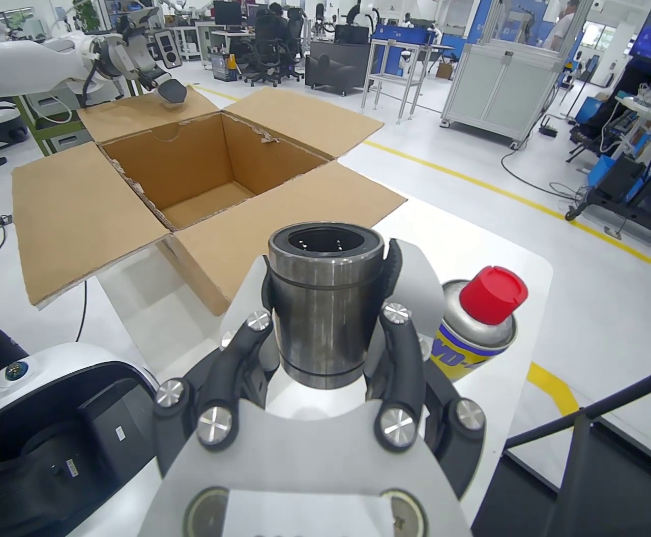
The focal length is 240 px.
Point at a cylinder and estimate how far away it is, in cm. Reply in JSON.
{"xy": [326, 267], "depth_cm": 8.7}
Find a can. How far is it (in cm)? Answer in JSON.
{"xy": [478, 327], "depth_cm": 16.9}
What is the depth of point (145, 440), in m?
0.53
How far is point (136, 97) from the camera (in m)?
0.45
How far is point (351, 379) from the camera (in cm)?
10.9
